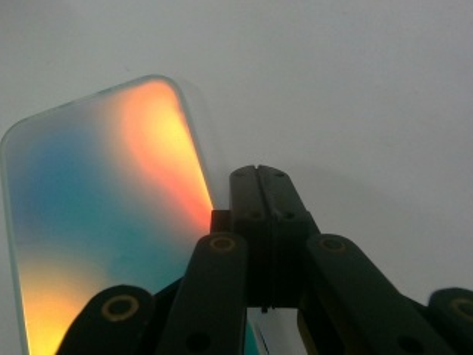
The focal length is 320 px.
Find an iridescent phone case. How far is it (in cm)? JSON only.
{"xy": [108, 206], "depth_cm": 10.0}
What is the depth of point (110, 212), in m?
0.10
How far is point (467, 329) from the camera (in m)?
0.05
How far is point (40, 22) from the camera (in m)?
0.14
